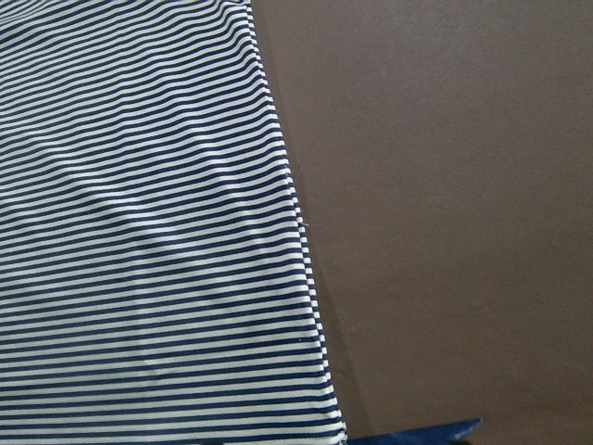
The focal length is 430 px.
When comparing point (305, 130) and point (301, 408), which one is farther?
point (305, 130)

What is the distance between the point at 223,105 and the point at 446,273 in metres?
0.176

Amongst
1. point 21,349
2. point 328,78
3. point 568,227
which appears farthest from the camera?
point 21,349

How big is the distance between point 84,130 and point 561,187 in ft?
1.024

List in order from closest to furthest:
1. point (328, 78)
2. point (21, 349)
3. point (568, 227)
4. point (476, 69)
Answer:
point (568, 227) < point (476, 69) < point (328, 78) < point (21, 349)

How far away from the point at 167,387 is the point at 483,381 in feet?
0.588

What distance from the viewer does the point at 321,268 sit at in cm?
25.1

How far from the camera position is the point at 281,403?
238mm

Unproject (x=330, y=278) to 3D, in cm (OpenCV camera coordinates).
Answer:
(1.9, 3.3, 24.8)

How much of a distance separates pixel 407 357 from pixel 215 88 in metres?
0.208

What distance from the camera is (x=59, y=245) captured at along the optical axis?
0.989 ft

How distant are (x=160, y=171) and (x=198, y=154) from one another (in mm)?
30

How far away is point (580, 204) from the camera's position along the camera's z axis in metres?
0.220

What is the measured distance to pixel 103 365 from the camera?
0.274 m

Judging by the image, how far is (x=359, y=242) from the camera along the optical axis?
0.248 metres

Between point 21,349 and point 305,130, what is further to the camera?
point 21,349

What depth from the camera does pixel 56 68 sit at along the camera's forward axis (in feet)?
1.094

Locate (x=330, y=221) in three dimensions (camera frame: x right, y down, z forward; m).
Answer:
(0.019, 0.000, 0.255)

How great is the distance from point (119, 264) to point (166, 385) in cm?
8.4

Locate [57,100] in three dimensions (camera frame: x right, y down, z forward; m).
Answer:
(-0.184, -0.092, 0.327)

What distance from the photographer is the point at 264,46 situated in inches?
11.35

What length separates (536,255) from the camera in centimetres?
22.2

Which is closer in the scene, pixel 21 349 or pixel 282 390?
pixel 282 390
